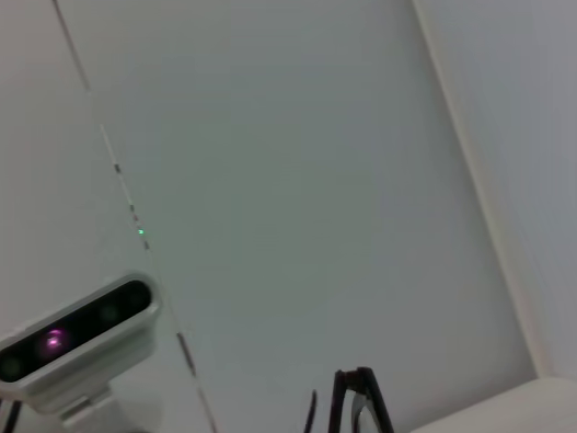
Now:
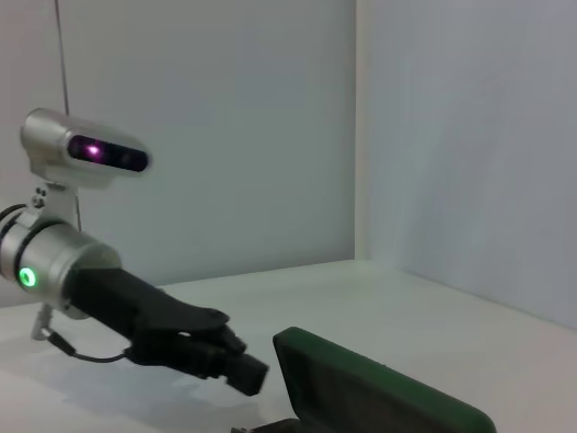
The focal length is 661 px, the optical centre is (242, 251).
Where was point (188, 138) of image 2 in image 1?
[309, 309]
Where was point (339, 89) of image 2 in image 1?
[463, 202]
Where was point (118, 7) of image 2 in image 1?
[201, 206]
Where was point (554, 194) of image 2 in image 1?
out of view
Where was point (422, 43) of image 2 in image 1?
[542, 136]
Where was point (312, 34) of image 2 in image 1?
[412, 158]
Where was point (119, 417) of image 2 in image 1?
out of view
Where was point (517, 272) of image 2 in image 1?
out of view
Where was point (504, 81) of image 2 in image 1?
out of view
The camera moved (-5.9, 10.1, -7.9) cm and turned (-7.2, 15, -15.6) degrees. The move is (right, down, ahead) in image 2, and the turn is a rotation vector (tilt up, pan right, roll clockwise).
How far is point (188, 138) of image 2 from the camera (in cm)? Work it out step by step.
Same point in image 1: (309, 309)
Lens distortion: small
Without the rotation = (309, 309) rotated by (7.2, -15, 15.6) degrees = (130, 219)
Parallax in y = 219 - 138 = 81 px
Pixels from centre = 219 - 251 = -32 px
Depth = (focal length × move down - pixels from centre × move ahead) / parallax = (661 × 10.1 - (-32) × (-7.9)) / 81 = (6676.1 - 252.8) / 81 = 6423.3 / 81 = 79.3 cm
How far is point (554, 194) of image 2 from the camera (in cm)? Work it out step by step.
Same point in image 1: out of view, so can't triangulate
Depth by eye ≈ 62.6 cm
